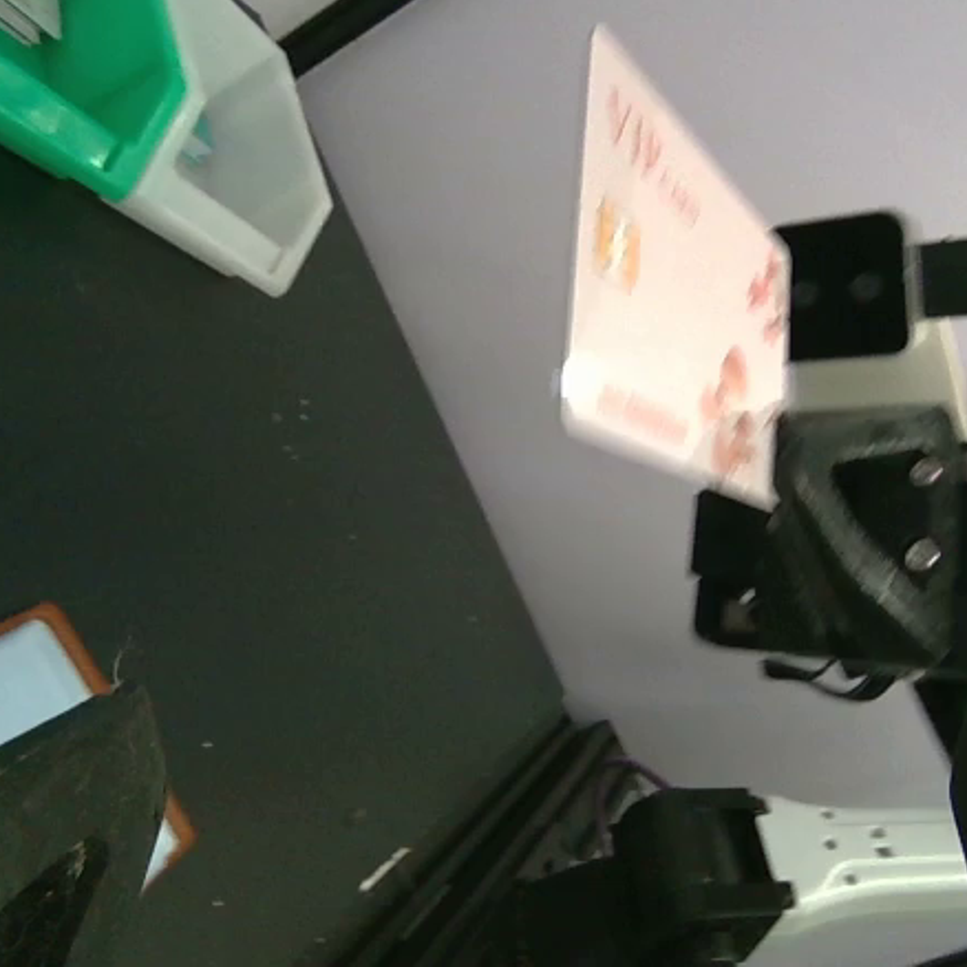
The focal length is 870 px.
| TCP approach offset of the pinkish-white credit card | 5.1 cm |
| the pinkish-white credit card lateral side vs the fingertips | right |
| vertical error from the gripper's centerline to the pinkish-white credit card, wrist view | 2.9 cm up |
